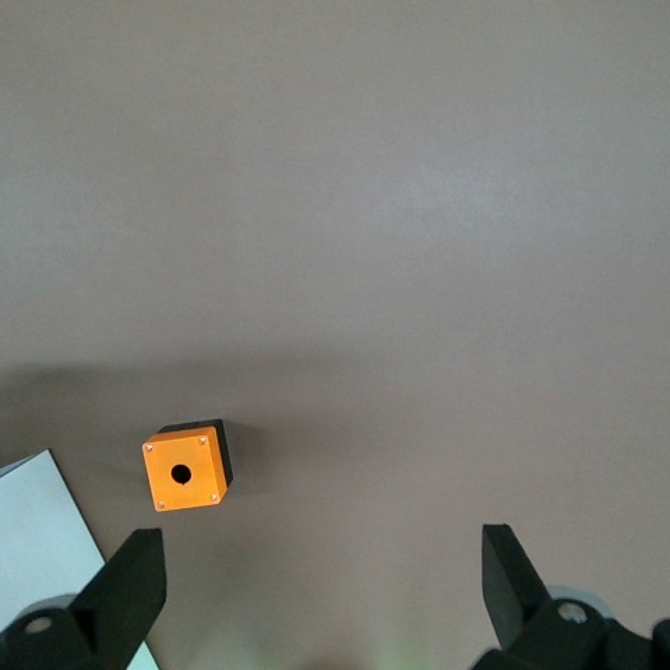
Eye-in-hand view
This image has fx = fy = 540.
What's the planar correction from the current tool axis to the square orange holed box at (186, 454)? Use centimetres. left 16.8 centimetres / down 11.1 centimetres
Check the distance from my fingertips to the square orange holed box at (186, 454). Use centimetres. about 44.6 centimetres
